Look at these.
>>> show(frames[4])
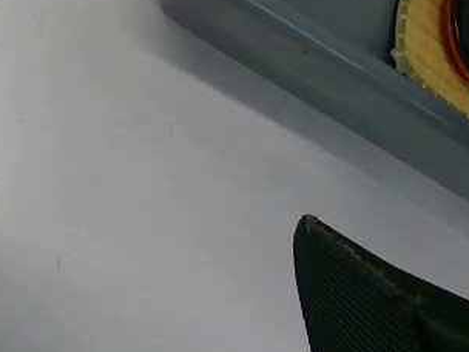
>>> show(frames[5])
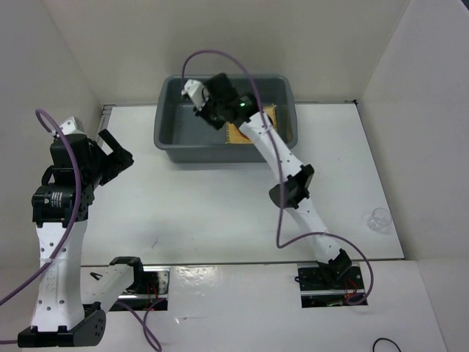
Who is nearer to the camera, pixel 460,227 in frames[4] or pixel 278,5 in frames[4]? Pixel 278,5 in frames[4]
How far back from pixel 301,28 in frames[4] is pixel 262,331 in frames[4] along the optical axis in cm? 14.8 centimetres
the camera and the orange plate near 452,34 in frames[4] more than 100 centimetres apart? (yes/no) No
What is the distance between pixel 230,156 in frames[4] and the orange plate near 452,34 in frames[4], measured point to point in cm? 26.6 centimetres
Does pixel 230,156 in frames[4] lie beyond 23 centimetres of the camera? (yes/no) Yes
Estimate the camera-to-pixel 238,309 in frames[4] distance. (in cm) 51.9 centimetres
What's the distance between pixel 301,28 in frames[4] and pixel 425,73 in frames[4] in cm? 27.4 centimetres
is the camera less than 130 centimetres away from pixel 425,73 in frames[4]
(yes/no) Yes
